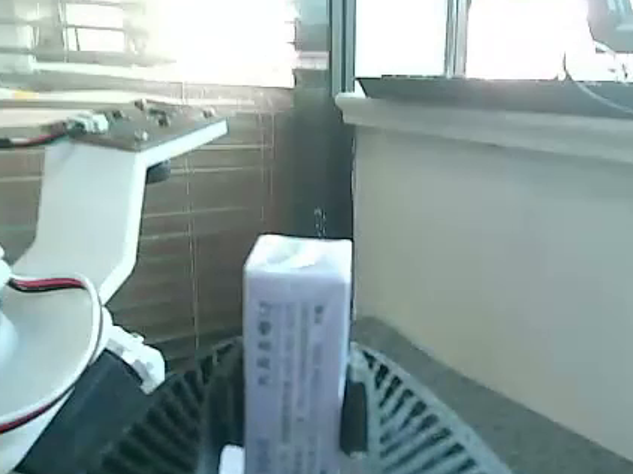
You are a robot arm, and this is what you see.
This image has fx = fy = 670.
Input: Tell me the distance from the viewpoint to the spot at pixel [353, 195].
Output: 74.4 centimetres.
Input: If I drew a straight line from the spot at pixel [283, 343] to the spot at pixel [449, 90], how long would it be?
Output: 47.4 centimetres.
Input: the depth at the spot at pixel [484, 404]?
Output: 57.4 centimetres.
